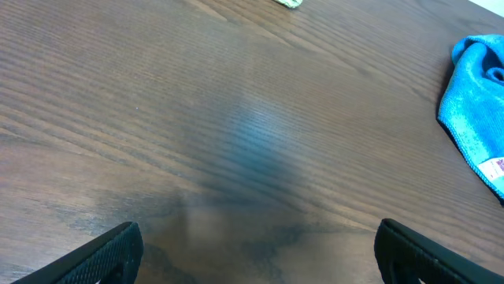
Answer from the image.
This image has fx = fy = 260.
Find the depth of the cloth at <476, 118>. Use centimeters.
Close to 29.0 cm.
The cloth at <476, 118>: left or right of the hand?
That's right.
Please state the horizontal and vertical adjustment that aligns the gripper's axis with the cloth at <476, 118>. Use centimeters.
You'd move 25.6 cm right and 3.1 cm down.
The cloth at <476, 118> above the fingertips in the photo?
Yes.
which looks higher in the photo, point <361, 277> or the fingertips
In the photo, the fingertips appear higher than point <361, 277>.
